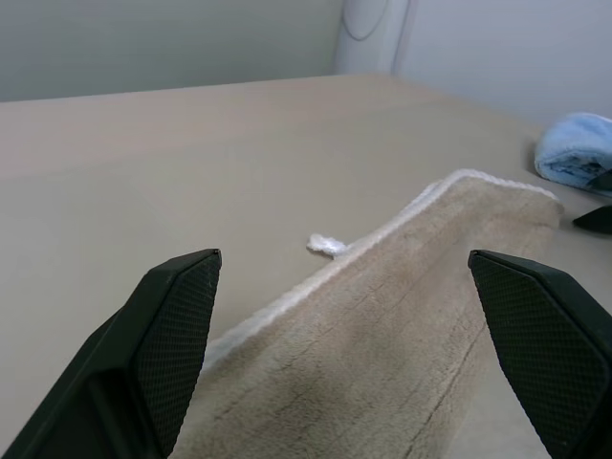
From the camera, how far is pixel [333, 361], in centimetres?
18.9 cm, roughly.
From the camera, how far is pixel [412, 394], in centimetres?
18.2 cm, roughly.
From the camera, how far is pixel [406, 244], in centimetres?
28.3 cm, roughly.
From the camera, how far is pixel [396, 237], in centimetres?
28.8 cm, roughly.
From the camera, how far is pixel [466, 437], in centimetres?
17.2 cm, roughly.
From the camera, how far is pixel [455, 205], in centimetres?
34.3 cm, roughly.
